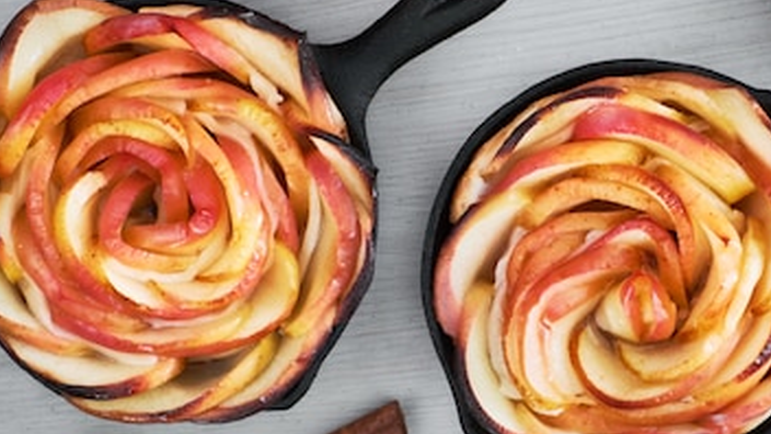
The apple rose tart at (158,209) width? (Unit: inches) 5.7 in
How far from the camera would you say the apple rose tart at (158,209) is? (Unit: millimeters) 695 mm
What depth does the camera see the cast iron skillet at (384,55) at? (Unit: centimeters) 70.5 cm
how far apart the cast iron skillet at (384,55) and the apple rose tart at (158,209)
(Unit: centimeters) 8.7 cm
